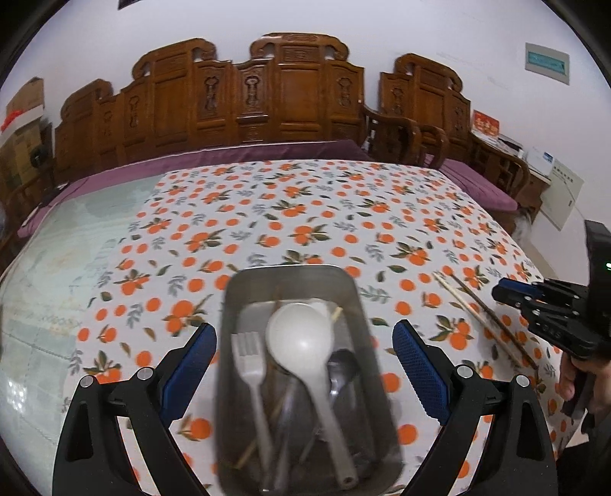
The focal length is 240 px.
d(the white fork at <250, 361>, the orange-print tablecloth at <290, 214>) ... 27 centimeters.
depth margin the orange-print tablecloth at <290, 214> over the white fork at <250, 361> ... 21 centimeters.
the big white spoon at <302, 343> camera distance ... 19 centimeters.
the spot at pixel <345, 83> distance from viewpoint ... 99 centimeters.
front-most of the dark metal spoon at <343, 368>, the spot at pixel <326, 134> ... The dark metal spoon at <343, 368>.
nearer to lens (the metal tray at <346, 284> / the spot at pixel <110, 221>) ... The metal tray at <346, 284>.
estimated 3D distance, the big white spoon at <302, 343> to the spot at pixel <326, 134> ... 119 centimeters.
